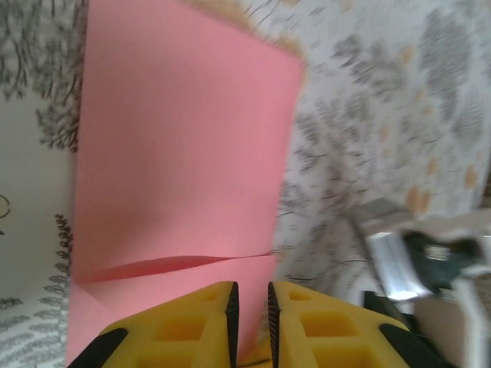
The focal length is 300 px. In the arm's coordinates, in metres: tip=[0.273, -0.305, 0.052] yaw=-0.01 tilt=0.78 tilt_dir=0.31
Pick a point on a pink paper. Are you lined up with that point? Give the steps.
Pink paper: pixel (186, 118)
Where the gripper would land if it went straight down: (183, 251)
Offset right in the picture ≈ 0.005 m
Offset up in the picture ≈ 0.054 m
Picture right, in the arm's axes = (cos(yaw), sin(yaw)) = (cos(-0.01), sin(-0.01)) = (1.000, -0.010)
Picture up, in the arm's axes = (-sin(yaw), cos(yaw)) = (0.010, 1.000)
Move = offset right * picture right + offset up * picture up = 0.005 * (1.000, -0.010) + 0.054 * (0.010, 1.000) = (0.006, 0.054) m
Target = tip + move = (0.273, -0.305) + (0.006, 0.054) = (0.279, -0.251) m
Length of the move = sqrt(0.006^2 + 0.054^2) = 0.054 m
Lined up (within 0.02 m)? 0.054 >= 0.02, so no
